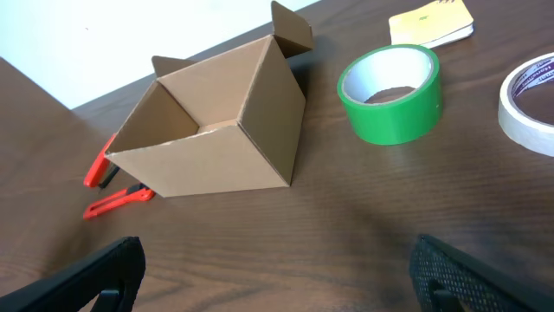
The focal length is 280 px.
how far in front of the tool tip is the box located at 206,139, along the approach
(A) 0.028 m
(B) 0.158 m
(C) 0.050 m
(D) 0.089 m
B
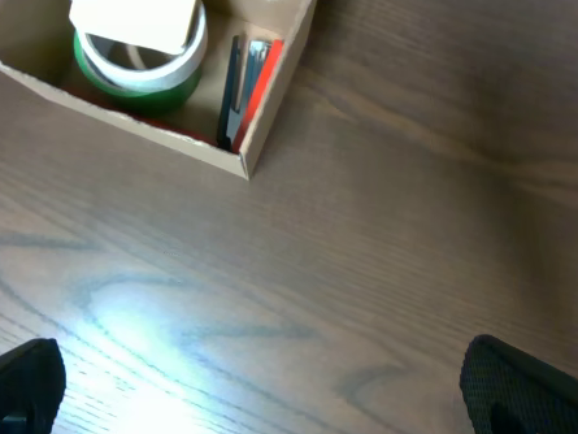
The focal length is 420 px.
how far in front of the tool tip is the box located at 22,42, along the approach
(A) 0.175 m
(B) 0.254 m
B
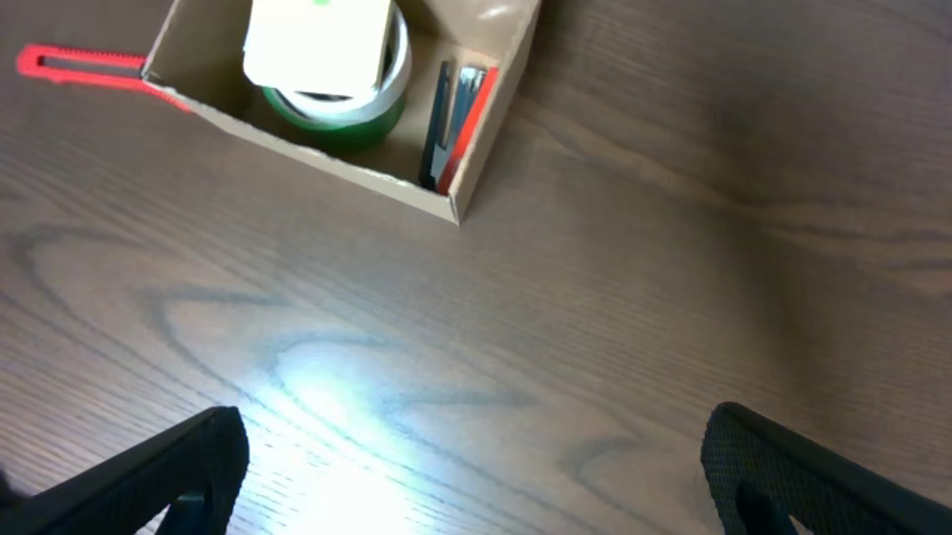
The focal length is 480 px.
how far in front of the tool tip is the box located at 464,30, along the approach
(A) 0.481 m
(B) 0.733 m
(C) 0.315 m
C
